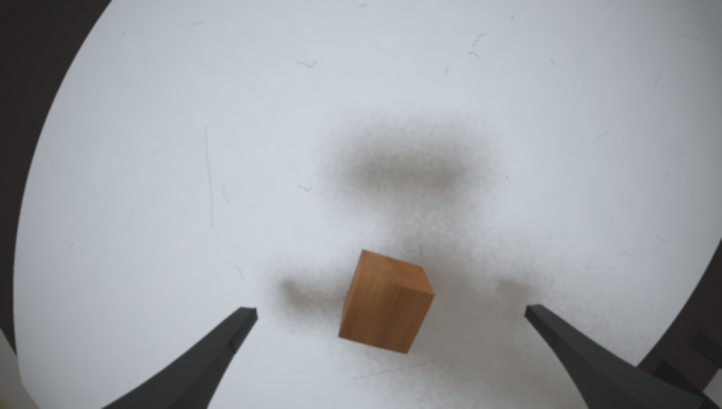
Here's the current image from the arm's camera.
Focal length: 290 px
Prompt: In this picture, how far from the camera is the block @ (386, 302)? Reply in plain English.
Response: The block @ (386, 302) has a depth from the camera of 10.9cm.

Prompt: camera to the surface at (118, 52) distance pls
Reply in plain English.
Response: From where the picture was taken, the surface at (118, 52) is about 12.4cm away.

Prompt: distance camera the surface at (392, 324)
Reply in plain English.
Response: The surface at (392, 324) sits 11.1cm from the camera.

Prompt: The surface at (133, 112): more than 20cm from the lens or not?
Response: No.

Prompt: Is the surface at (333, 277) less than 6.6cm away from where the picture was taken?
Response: No.

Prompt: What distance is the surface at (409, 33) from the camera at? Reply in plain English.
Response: The picture puts the surface at (409, 33) at a depth of 12.1cm.

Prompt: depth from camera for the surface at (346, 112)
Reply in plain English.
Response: The distance between the lens and the surface at (346, 112) is 12.8cm.

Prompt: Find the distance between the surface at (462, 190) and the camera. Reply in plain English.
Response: From where the picture was taken, the surface at (462, 190) is about 13.2cm away.

